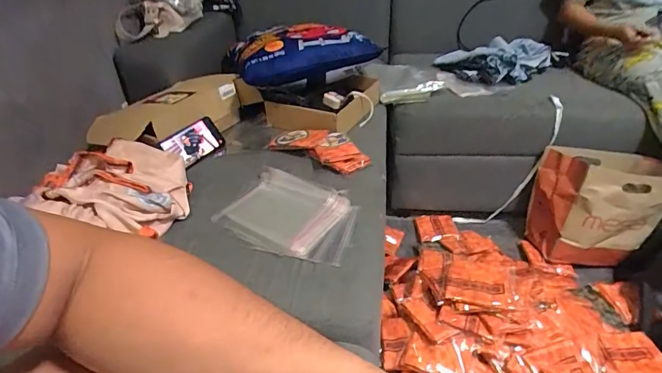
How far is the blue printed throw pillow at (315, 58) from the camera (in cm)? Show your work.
Edges: (235, 70), (374, 42)
Real size ≈ 38.7 cm
Size in pixels = sqrt((374 - 235)^2 + (70 - 42)^2) = 142 px
Focal length ≈ 410 px
Depth = focal length * real size / size in pixels = 410 * 38.7 / 142 = 111.7 cm
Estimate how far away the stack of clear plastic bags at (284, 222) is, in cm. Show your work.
Edges: (210, 218), (340, 264)
Real size ≈ 25.1 cm
Size in pixels = sqrt((340 - 210)^2 + (264 - 218)^2) = 138 px
Depth = focal length * real size / size in pixels = 410 * 25.1 / 138 = 74.6 cm
